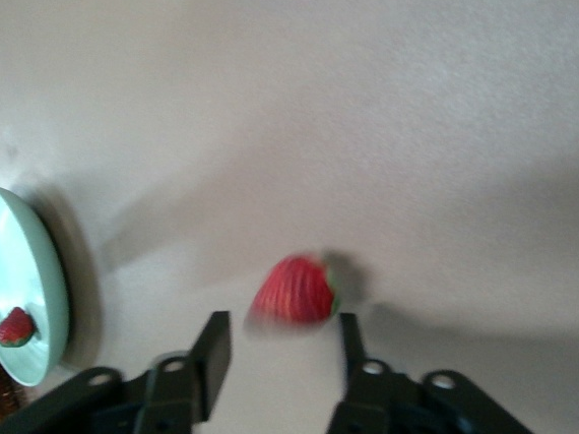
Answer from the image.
> If the red strawberry at 16,329 were nudged away from the picture's centre line, which way would it travel, left or right? Answer in JSON.
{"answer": "left"}
> Would a gripper entering from the right border of the photo reach the red strawberry at 16,329 sooner than one entering from the left border? Answer in JSON.
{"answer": "no"}
